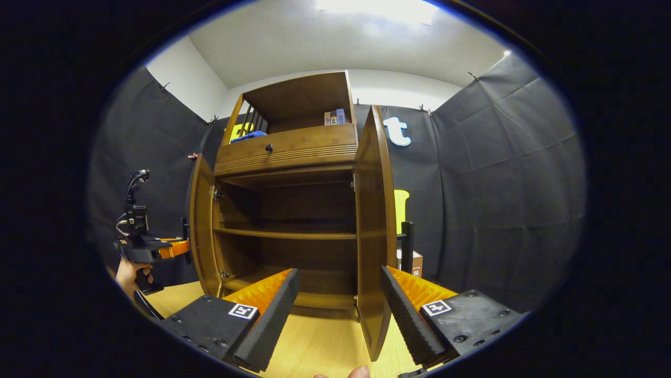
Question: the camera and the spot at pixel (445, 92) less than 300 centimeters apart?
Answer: yes

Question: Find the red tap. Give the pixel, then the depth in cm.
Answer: red tap not found

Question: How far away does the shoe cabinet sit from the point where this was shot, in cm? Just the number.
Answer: 50.5

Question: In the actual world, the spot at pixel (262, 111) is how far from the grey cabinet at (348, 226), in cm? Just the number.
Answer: no grey cabinet in this image

